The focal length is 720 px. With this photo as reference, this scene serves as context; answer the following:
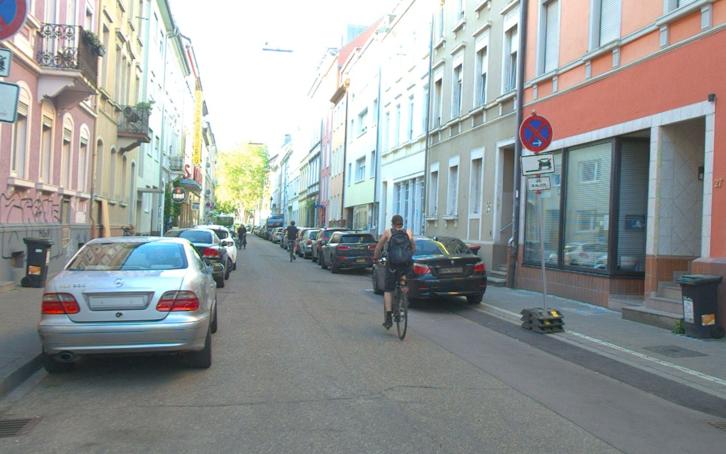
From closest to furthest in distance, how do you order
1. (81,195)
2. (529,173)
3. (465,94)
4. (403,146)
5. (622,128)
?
(529,173) < (622,128) < (81,195) < (465,94) < (403,146)

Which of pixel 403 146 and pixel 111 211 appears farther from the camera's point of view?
pixel 403 146

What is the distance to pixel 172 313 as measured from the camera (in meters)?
7.05

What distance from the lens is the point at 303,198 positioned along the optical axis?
79.7 metres

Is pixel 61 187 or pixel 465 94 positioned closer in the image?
pixel 61 187

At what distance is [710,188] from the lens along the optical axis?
11.7m

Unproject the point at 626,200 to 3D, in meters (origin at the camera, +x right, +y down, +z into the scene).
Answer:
(5.43, -0.52, 14.93)

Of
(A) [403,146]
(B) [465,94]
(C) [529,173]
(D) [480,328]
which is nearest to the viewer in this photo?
(C) [529,173]

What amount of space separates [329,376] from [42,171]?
12040 millimetres

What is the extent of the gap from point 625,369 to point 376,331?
396 centimetres

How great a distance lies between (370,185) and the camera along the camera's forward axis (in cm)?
4075

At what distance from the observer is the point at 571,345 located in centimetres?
1070

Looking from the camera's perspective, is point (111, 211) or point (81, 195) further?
point (111, 211)

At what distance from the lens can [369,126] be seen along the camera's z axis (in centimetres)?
4164

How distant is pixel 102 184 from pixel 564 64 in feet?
49.8

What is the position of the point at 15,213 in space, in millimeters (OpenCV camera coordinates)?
(-6995, -255, 14591)

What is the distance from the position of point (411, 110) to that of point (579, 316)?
20.6 metres

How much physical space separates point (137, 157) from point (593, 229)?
22199 mm

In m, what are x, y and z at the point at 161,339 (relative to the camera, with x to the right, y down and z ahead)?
(-1.93, 1.03, 6.96)

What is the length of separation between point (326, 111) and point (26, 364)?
188ft

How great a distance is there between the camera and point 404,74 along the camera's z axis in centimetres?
3423

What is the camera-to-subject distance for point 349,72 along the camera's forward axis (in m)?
47.9

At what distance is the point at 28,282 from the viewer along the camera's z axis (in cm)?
1418
